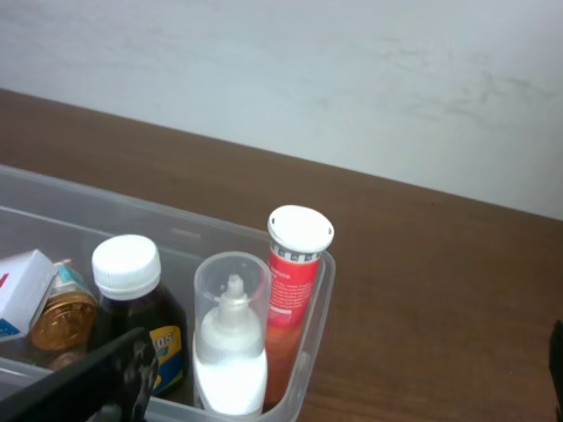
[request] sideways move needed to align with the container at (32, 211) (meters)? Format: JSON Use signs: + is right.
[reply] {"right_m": -0.222}
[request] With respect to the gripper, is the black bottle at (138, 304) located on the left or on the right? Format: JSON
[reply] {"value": "left"}
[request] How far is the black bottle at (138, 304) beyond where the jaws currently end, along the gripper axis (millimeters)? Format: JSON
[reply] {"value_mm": 87}
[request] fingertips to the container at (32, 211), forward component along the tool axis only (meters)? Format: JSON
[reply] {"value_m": 0.173}
